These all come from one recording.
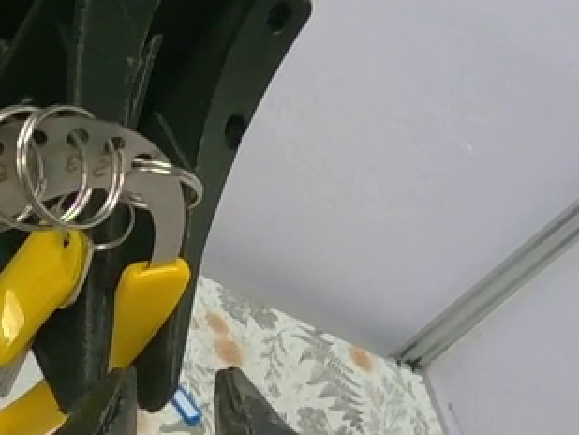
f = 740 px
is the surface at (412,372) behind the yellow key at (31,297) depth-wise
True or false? True.
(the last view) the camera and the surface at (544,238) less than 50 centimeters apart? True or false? False.
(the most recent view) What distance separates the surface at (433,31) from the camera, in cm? Close to 80.6 centimeters.
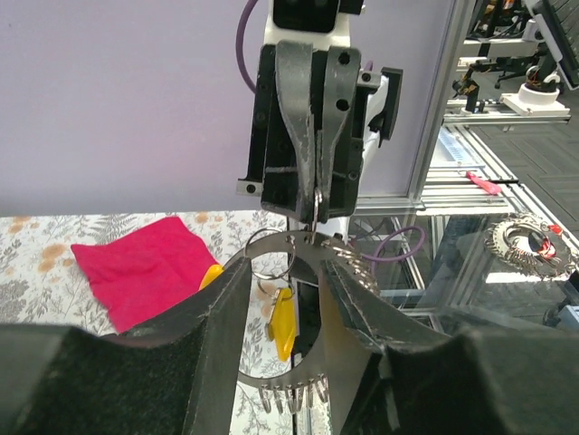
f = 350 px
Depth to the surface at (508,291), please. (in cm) Roughly 61.9 centimeters from the viewpoint.
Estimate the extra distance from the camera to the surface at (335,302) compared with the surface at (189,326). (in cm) Approximately 2.8 centimeters.
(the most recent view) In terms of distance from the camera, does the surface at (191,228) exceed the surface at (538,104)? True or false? False.
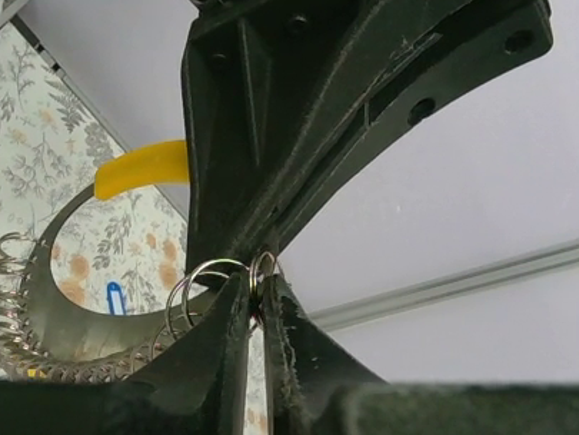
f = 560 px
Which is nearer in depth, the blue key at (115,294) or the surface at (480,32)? It looks like the surface at (480,32) is nearer.
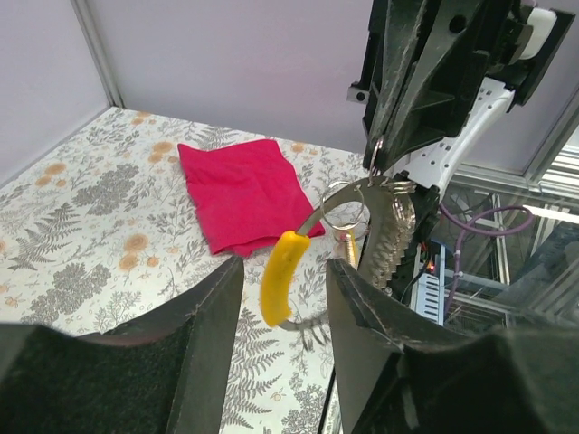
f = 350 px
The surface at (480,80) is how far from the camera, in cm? About 20.0 centimeters.
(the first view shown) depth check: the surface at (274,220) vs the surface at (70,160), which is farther The surface at (274,220) is the farther one.
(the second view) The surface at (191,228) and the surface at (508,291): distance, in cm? Straight line: 62.6 centimeters.
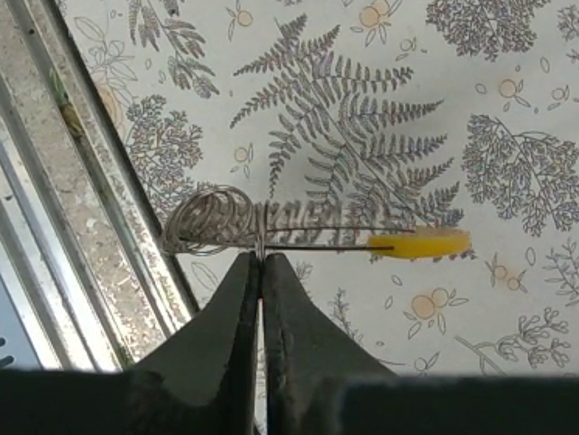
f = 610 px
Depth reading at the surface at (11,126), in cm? The camera is 33.1 centimeters from the surface at (11,126).
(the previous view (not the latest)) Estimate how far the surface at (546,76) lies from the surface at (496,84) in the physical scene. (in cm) I'd say 20.9 centimeters.
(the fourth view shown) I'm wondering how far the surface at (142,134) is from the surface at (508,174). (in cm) They're about 82.1 centimeters apart.
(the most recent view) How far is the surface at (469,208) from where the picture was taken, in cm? About 32.0 centimeters.
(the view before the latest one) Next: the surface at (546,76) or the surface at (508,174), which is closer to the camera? Pretty sure it's the surface at (546,76).
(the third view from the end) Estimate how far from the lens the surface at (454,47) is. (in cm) Somewhere near 15.7 centimeters.
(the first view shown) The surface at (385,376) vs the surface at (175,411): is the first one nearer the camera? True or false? False.
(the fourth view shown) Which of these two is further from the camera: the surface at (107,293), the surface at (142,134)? The more distant is the surface at (142,134).
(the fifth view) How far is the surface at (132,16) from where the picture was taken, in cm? Depth: 32.4 centimeters.
